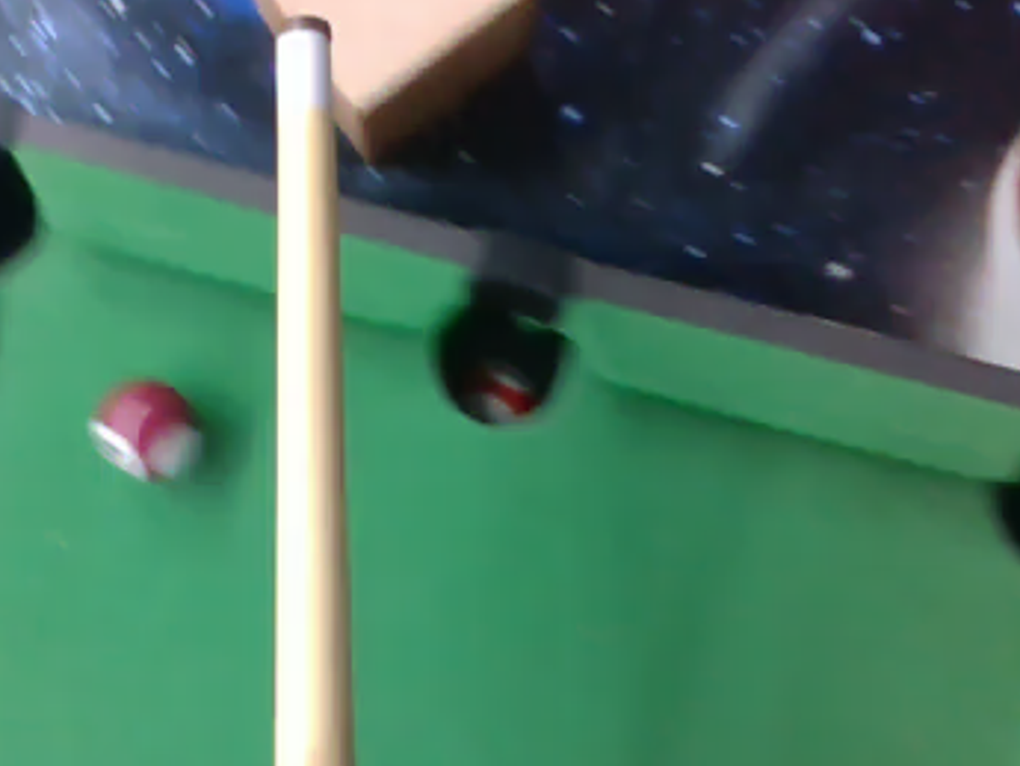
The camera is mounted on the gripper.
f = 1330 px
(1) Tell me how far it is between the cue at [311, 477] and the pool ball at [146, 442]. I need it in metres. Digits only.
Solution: 0.149
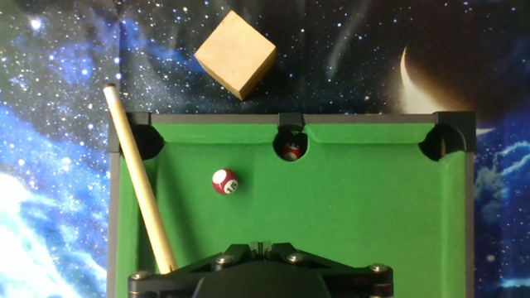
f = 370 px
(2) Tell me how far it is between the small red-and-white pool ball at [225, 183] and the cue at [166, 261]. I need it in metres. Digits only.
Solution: 0.084
